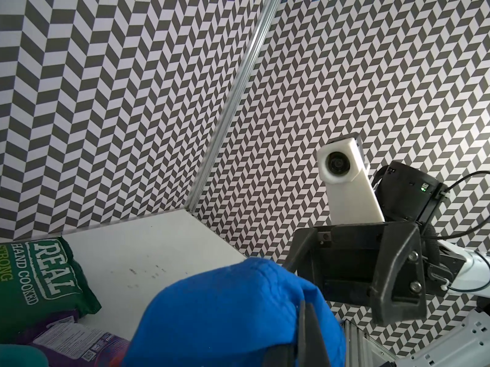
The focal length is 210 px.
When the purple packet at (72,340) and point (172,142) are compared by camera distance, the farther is point (172,142).
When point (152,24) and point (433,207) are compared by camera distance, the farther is point (152,24).
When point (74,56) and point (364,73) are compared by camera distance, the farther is point (364,73).
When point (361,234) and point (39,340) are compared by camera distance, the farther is point (39,340).
